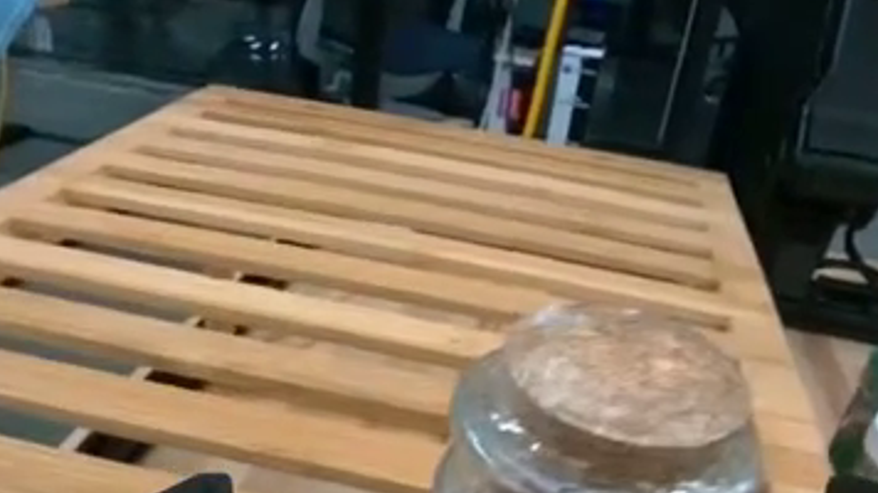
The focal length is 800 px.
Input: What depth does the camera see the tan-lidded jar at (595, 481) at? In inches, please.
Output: 3.8 inches.
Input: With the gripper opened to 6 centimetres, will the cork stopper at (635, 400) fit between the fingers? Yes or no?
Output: Yes.
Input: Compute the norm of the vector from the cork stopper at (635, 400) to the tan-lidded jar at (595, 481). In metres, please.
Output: 0.011 metres.
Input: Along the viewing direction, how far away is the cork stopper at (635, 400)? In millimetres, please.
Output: 95 millimetres.
